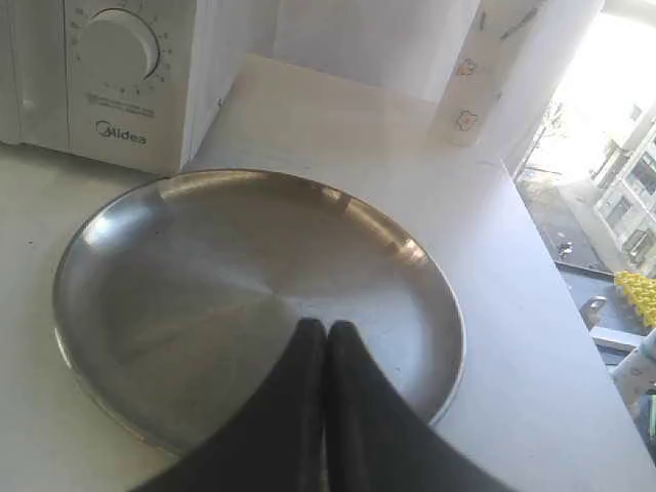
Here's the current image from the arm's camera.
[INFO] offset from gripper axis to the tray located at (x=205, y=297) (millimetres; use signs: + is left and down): [+78, +92]
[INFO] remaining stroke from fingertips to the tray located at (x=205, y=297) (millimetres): 200
